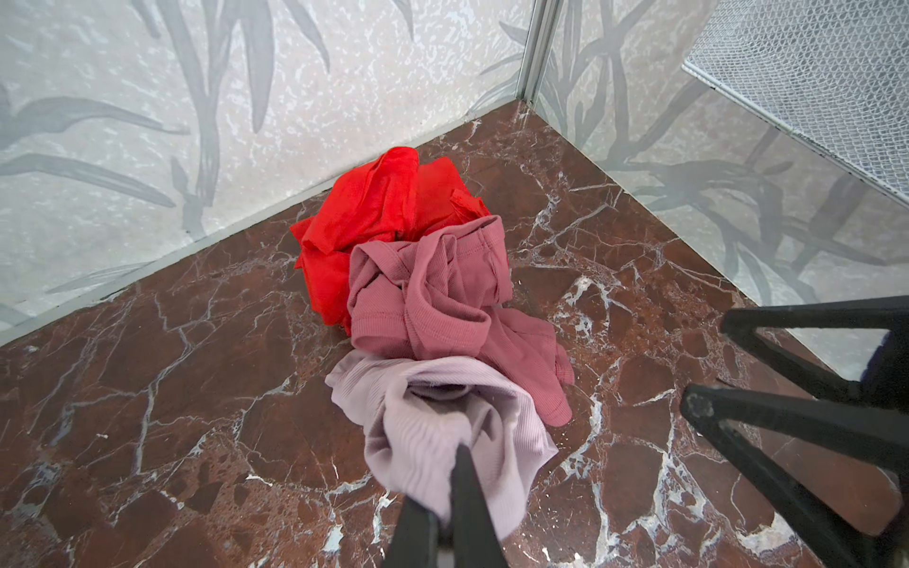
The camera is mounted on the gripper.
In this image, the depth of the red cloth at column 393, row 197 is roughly 34.3cm.
